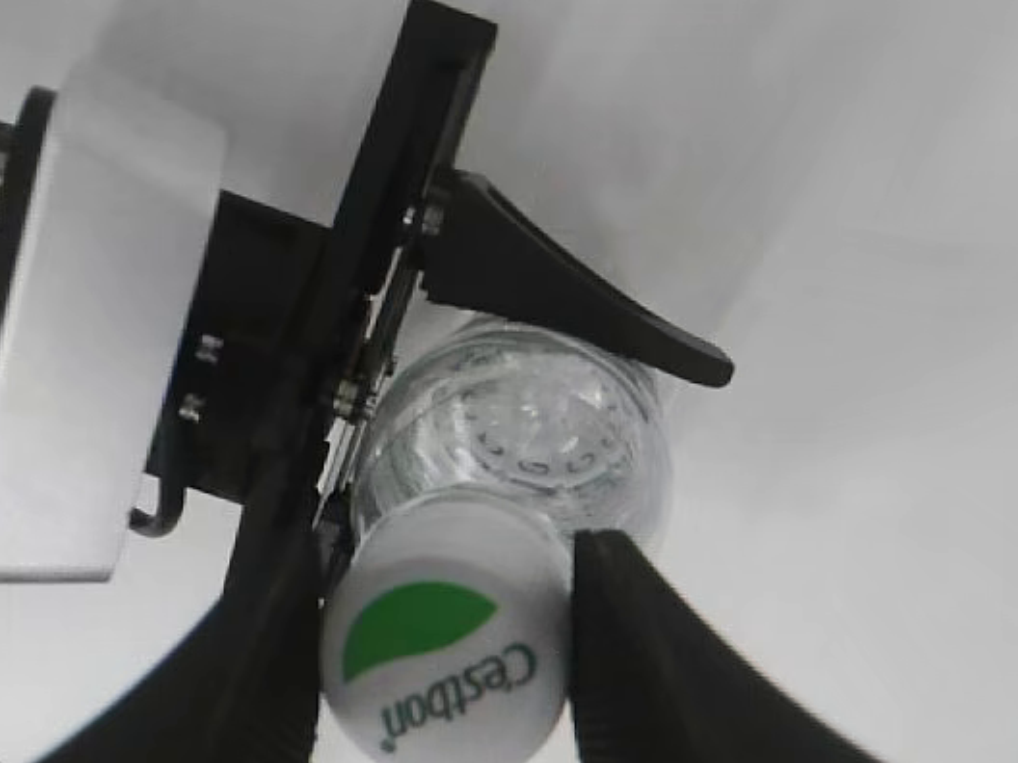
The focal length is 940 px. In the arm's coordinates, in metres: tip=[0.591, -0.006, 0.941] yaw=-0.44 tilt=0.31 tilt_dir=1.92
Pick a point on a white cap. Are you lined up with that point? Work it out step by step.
White cap: at (446, 673)
Spot straight below the gripper: (450, 602)
Offset right in the picture ≈ 0.003 m
Offset up in the picture ≈ -0.002 m
Picture right, in the arm's axes = (cos(yaw), sin(yaw)) = (cos(-0.44), sin(-0.44)) = (0.905, -0.426)
Picture up, in the arm's axes = (-sin(yaw), cos(yaw)) = (0.426, 0.905)
Move = offset right × picture right + offset up × picture up = 0.003 × (0.905, -0.426) + (-0.002) × (0.426, 0.905) = (0.002, -0.003) m
Target = tip + move = (0.591, -0.006) + (0.002, -0.003) = (0.593, -0.009) m
Length of the move = √(0.002² + (-0.003)²) = 0.004 m
Lined up (within 0.02 m)? 0.004 < 0.02, so yes
